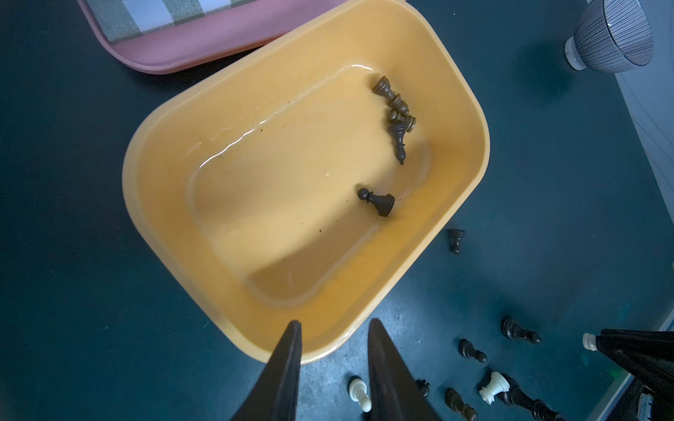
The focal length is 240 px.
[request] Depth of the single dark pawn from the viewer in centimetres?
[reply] 22.1
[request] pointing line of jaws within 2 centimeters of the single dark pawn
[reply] No.
